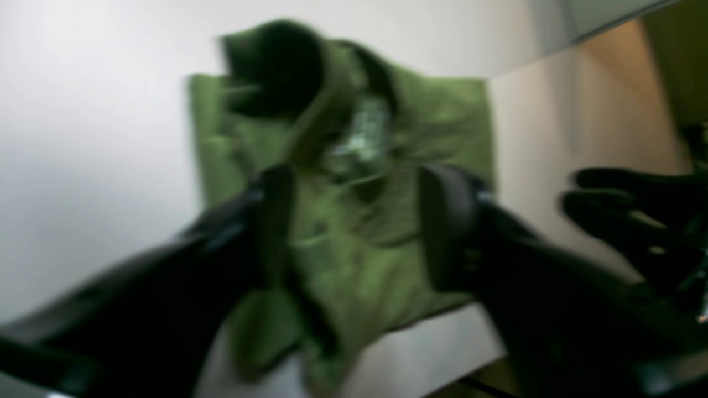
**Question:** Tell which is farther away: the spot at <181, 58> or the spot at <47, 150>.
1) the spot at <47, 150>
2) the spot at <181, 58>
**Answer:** 2

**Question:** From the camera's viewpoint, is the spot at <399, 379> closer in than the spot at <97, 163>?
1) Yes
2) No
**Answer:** 2

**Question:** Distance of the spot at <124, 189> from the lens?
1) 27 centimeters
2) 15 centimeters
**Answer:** 2

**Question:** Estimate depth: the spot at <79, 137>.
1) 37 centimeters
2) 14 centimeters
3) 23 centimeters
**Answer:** 2

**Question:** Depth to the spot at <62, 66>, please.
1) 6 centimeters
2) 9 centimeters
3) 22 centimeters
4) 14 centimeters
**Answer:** 4

